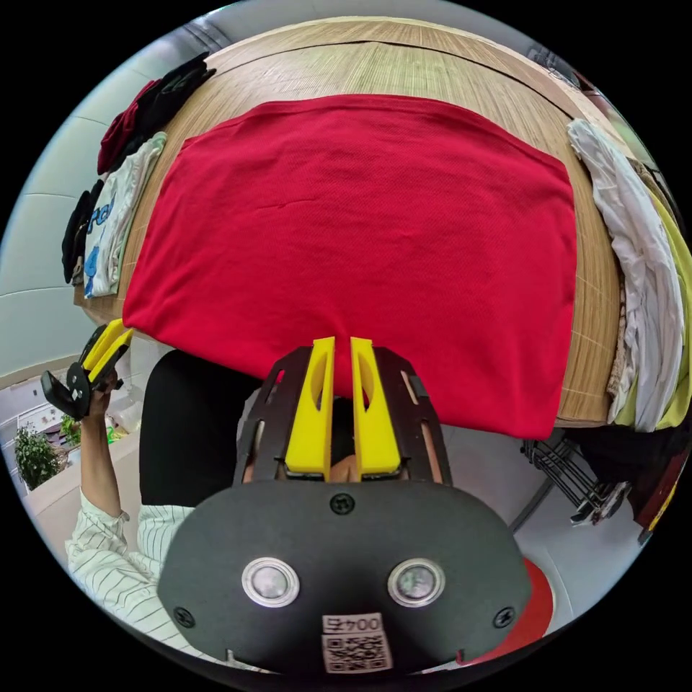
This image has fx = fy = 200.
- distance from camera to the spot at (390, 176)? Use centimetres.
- Roughly 15cm.
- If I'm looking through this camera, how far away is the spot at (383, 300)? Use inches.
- The depth is 6in.
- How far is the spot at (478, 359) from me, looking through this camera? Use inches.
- 6in from the camera.
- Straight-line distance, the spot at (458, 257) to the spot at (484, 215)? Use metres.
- That's roughly 0.06m.
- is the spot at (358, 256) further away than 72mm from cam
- Yes
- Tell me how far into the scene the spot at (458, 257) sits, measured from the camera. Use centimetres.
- Its depth is about 15cm.
